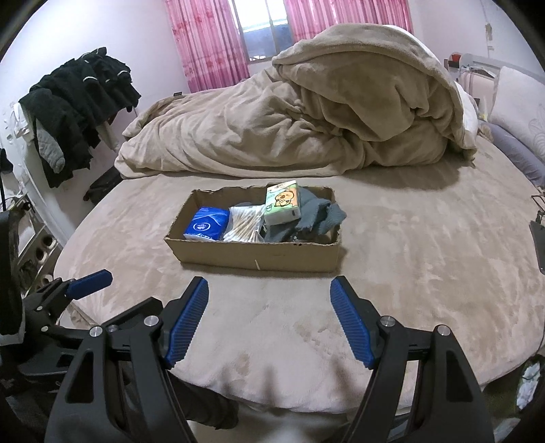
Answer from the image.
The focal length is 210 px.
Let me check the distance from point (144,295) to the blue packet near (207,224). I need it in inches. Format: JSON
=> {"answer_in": 6.8}
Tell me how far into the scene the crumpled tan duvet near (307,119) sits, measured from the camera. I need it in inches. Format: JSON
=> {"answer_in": 17.9}
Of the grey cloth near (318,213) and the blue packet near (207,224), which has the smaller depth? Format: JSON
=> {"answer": "grey cloth"}
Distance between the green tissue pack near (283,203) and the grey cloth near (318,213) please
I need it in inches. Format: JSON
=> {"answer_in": 1.9}
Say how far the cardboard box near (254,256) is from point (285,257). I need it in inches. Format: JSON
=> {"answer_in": 1.7}
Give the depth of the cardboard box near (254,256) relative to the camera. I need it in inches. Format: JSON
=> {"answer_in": 11.1}
